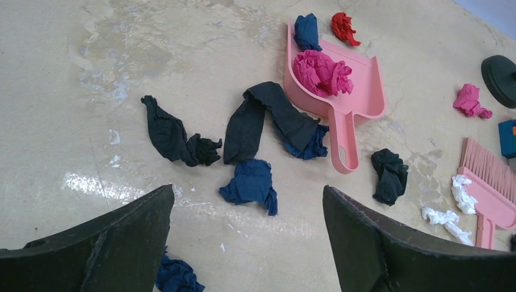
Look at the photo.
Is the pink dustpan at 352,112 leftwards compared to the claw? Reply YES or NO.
NO

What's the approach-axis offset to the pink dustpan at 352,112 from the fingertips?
around 0.144 metres

